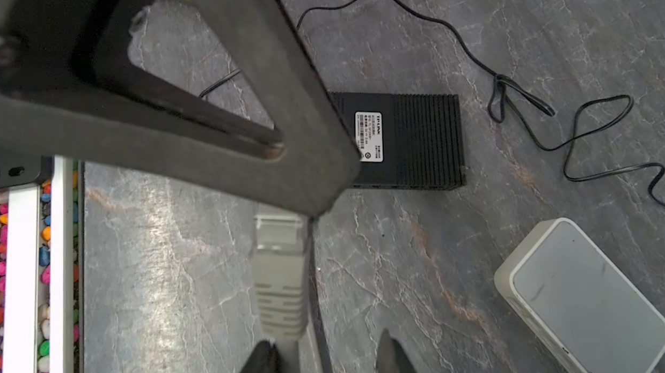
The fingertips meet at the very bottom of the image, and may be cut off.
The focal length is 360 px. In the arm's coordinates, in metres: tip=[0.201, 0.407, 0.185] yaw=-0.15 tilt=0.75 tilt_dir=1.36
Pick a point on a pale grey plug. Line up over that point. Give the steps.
Pale grey plug: pixel (279, 280)
Going straight down, the gripper lands at: (307, 300)
Error right in the picture ≈ -0.010 m
Error up in the picture ≈ 0.020 m
Picture right, in the arm's axes = (cos(yaw), sin(yaw)) = (cos(-0.15), sin(-0.15)) = (0.989, -0.149)
Picture up, in the arm's axes = (-sin(yaw), cos(yaw)) = (0.149, 0.989)
Move = error right × picture right + error up × picture up = -0.010 × (0.989, -0.149) + 0.020 × (0.149, 0.989) = (-0.007, 0.021) m
New position = tip + move = (0.201, 0.407) + (-0.007, 0.021) = (0.194, 0.428) m
Length of the move = √((-0.007)² + 0.021²) = 0.022 m
Already lined up (within 0.02 m)? 0.022 ≥ 0.02, so no
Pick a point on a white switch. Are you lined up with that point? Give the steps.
White switch: pixel (587, 307)
Going straight down, the gripper lands at: (307, 300)
Error right in the picture ≈ 0.192 m
Error up in the picture ≈ -0.004 m
Picture right, in the arm's axes = (cos(yaw), sin(yaw)) = (cos(-0.15), sin(-0.15)) = (0.989, -0.149)
Picture up, in the arm's axes = (-sin(yaw), cos(yaw)) = (0.149, 0.989)
Move = error right × picture right + error up × picture up = 0.192 × (0.989, -0.149) + (-0.004) × (0.149, 0.989) = (0.189, -0.033) m
New position = tip + move = (0.201, 0.407) + (0.189, -0.033) = (0.390, 0.374) m
Length of the move = √(0.189² + (-0.033)²) = 0.192 m
Lined up (within 0.02 m)? 0.192 ≥ 0.02, so no
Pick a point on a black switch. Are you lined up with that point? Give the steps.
Black switch: pixel (414, 140)
Going straight down, the gripper lands at: (307, 300)
Error right in the picture ≈ 0.077 m
Error up in the picture ≈ 0.106 m
Picture right, in the arm's axes = (cos(yaw), sin(yaw)) = (cos(-0.15), sin(-0.15)) = (0.989, -0.149)
Picture up, in the arm's axes = (-sin(yaw), cos(yaw)) = (0.149, 0.989)
Move = error right × picture right + error up × picture up = 0.077 × (0.989, -0.149) + 0.106 × (0.149, 0.989) = (0.092, 0.093) m
New position = tip + move = (0.201, 0.407) + (0.092, 0.093) = (0.293, 0.500) m
Length of the move = √(0.092² + 0.093²) = 0.131 m
Lined up (within 0.02 m)? 0.131 ≥ 0.02, so no
